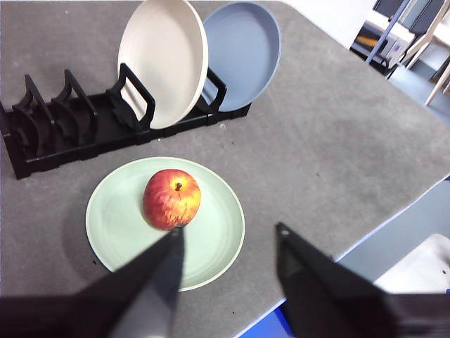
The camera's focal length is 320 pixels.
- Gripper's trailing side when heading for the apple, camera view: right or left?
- right
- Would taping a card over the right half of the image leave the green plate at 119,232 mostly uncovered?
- yes
